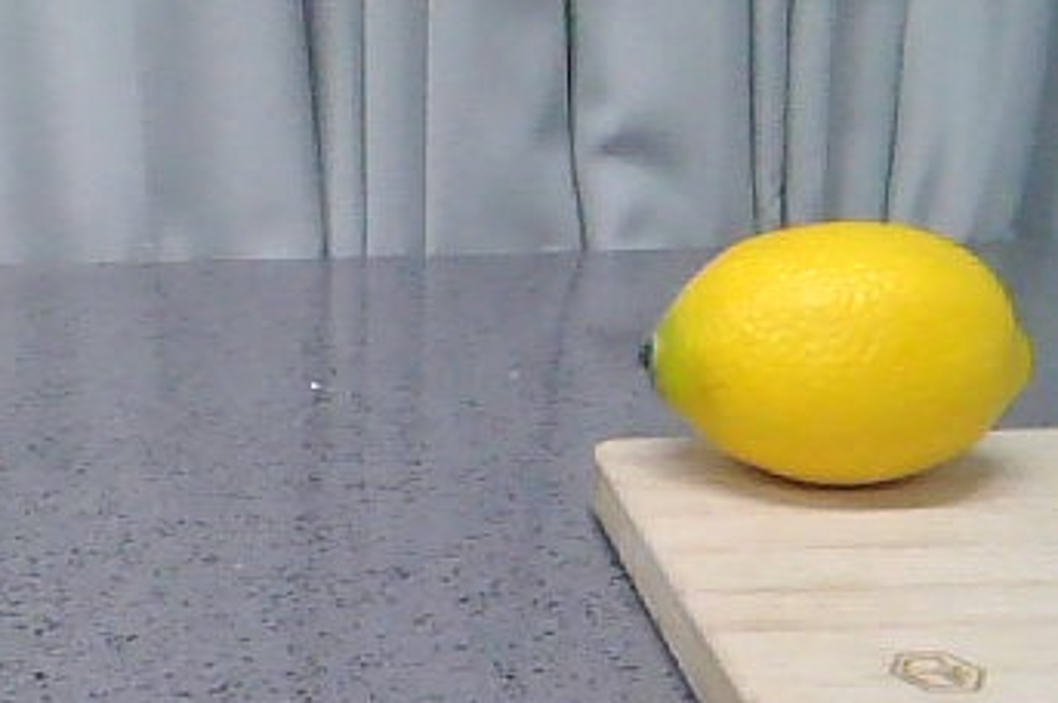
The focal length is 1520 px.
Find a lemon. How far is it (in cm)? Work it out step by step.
Pixel: (843, 353)
Opposite edges: (649, 353), (1031, 353)
Apparent size = 1031 - 649 = 382 px
Physical size ≈ 8.8 cm
Distance from the camera = focal length · physical size / apparent size = 1520 · 8.8 / 382 = 35.0 cm
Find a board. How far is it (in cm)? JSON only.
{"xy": [994, 682], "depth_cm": 29.0}
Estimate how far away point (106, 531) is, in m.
0.41
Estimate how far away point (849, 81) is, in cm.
70.4
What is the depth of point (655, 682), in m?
0.33
